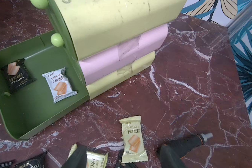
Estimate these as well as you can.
| distance, fingertips to the white packet at x=60, y=85 | 26.5 centimeters |
| end effector tip to the black packet at x=17, y=77 distance | 33.2 centimeters |
